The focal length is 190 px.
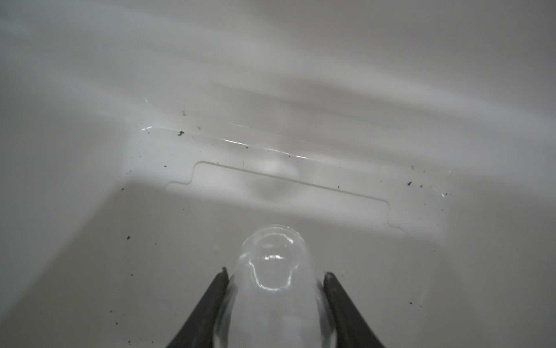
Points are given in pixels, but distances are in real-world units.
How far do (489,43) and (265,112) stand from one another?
0.655ft

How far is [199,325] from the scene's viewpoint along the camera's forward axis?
0.064 metres

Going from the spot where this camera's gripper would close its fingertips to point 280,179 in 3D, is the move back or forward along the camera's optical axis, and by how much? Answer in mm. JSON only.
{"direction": "forward", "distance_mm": 71}

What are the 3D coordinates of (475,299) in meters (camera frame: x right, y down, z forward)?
(0.187, 0.111, 0.183)

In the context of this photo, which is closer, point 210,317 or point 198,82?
point 210,317

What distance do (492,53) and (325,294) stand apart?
0.233 metres

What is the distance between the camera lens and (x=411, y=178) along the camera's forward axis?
0.563 ft

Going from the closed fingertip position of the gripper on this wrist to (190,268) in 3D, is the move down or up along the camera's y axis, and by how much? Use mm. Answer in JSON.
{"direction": "down", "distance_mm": 26}

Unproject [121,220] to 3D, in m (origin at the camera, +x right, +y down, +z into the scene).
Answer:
(-0.131, 0.037, 0.163)

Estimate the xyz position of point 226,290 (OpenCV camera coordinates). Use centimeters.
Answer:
(-2.2, 4.8, 8.6)

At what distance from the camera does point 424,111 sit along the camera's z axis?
0.166 m

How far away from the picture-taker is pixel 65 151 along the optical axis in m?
0.156

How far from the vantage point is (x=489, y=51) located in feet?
0.546

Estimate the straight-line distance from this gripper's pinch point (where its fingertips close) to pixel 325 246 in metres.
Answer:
0.089

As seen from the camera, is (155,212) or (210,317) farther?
(155,212)

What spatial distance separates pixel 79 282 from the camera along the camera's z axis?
166 mm

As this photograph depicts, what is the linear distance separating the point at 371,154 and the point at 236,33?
0.473 feet

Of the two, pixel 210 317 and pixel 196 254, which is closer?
pixel 210 317

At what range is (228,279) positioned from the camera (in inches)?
3.57

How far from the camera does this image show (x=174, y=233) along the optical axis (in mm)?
165

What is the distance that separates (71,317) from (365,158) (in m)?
0.284

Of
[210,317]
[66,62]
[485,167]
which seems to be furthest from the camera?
[485,167]

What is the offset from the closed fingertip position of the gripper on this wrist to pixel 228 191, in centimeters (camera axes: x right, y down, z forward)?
(-4.0, -3.7, 7.0)

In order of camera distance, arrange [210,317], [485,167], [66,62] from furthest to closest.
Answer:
[485,167], [66,62], [210,317]

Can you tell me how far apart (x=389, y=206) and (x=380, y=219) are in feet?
0.042

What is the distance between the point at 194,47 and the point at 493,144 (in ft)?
0.871

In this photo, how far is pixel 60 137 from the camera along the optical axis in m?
0.155
